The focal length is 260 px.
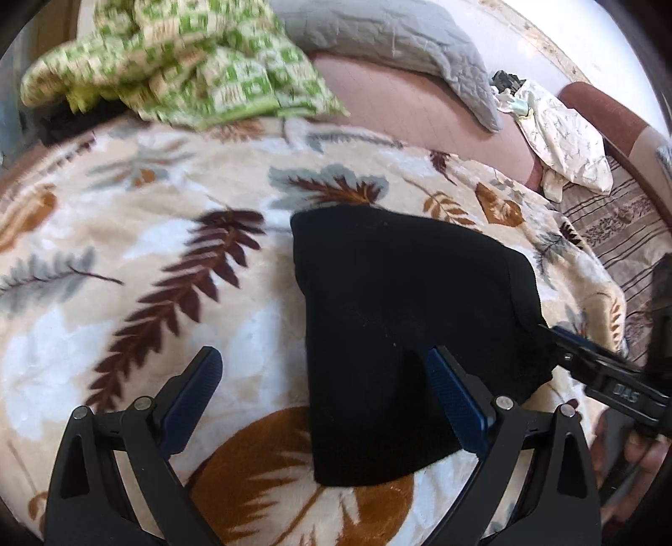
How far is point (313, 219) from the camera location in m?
0.164

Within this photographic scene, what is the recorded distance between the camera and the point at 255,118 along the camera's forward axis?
1.151 ft

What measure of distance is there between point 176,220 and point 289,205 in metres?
0.107

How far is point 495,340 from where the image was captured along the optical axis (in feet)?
0.432

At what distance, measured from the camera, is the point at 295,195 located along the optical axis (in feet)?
0.835

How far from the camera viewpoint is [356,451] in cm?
9.4

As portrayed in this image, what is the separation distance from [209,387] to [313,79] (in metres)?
0.461

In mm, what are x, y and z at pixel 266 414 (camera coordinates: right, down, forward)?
(-31, 76, 124)

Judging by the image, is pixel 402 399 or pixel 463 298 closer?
pixel 402 399

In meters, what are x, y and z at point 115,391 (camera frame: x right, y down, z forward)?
(-0.120, 0.067, 0.102)

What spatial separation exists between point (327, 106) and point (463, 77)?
12.20 inches

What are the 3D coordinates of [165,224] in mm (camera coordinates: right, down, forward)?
(-131, -42, 183)

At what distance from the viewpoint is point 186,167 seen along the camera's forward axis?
0.233m

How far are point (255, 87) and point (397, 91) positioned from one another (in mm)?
302

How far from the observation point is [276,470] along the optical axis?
4.07 inches

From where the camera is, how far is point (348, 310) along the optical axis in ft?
0.415

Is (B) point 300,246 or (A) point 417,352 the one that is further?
(B) point 300,246

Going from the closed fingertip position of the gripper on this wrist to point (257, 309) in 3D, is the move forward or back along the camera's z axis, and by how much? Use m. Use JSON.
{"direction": "forward", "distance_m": 0.034}

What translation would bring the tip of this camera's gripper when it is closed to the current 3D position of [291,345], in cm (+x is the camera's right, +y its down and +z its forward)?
(-1.9, 0.9, 2.4)

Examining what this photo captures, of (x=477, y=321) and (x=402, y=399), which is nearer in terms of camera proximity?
(x=402, y=399)

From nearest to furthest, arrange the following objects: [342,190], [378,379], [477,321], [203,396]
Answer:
[203,396] → [378,379] → [477,321] → [342,190]

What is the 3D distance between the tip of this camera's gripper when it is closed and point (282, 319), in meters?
0.043

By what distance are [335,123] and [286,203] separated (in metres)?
0.304

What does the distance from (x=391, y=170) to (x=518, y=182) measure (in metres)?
0.490

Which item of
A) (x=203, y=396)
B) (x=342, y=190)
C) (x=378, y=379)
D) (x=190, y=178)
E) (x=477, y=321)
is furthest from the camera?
(x=342, y=190)

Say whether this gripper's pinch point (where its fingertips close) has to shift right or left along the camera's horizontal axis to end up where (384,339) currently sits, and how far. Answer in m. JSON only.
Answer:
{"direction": "right", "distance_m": 0.030}

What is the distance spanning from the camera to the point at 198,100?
1.020ft
